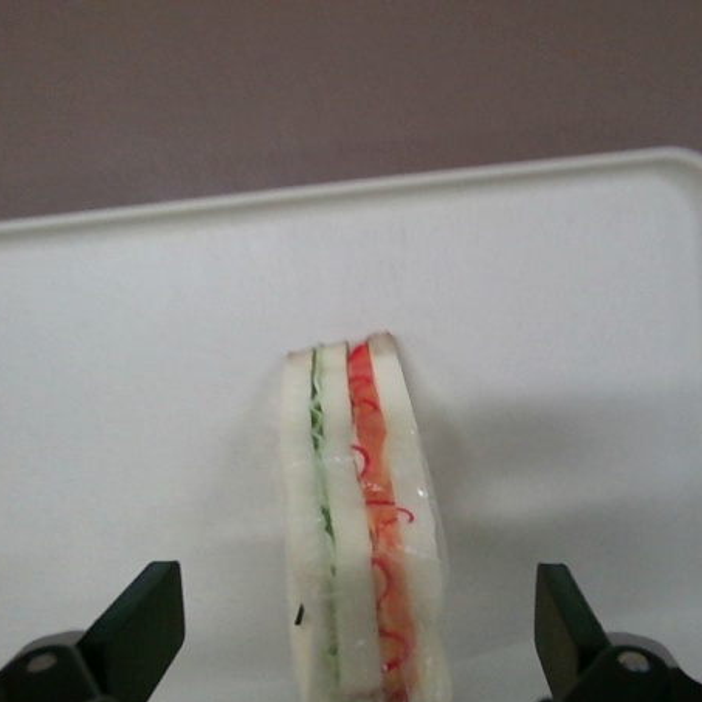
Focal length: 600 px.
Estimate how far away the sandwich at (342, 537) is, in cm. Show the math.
True span ≈ 5.3 cm
Endpoints: (286, 541), (442, 532)
Apparent span = √((442 - 286)² + (541 - 532)²) = 156 px
Depth = focal length · true span / apparent span = 600 · 5.3 / 156 = 20.4 cm
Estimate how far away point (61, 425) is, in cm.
25.6
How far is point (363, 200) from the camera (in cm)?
25.7
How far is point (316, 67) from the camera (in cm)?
25.2
